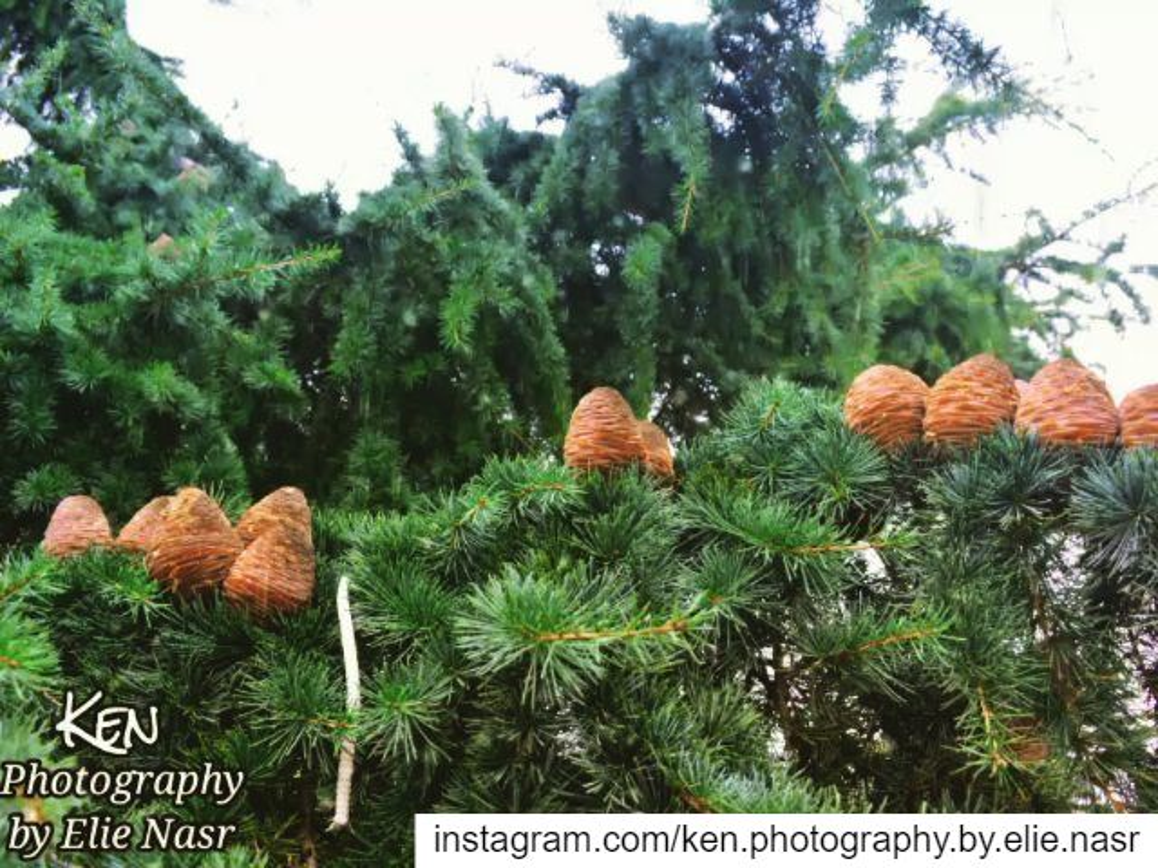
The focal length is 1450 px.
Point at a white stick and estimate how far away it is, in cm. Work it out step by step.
Pixel: (350, 706)
Endpoints: (344, 827), (348, 577)
Size in pixels = sqrt((348 - 344)**2 + (827 - 577)**2) = 250 px
Physical size ~ 13.7 cm
Depth = focal length * physical size / size in pixels = 1450 * 13.7 / 250 = 79.5 cm
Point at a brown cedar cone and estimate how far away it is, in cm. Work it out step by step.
Pixel: (1068, 405)
Endpoints: (1026, 391), (1117, 422)
Size in pixels = sqrt((1117 - 1026)**2 + (422 - 391)**2) = 96 px
Physical size ~ 6.0 cm
Depth = focal length * physical size / size in pixels = 1450 * 6.0 / 96 = 90.6 cm
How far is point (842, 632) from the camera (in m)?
0.850
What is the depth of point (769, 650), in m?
0.930
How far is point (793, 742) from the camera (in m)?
0.902
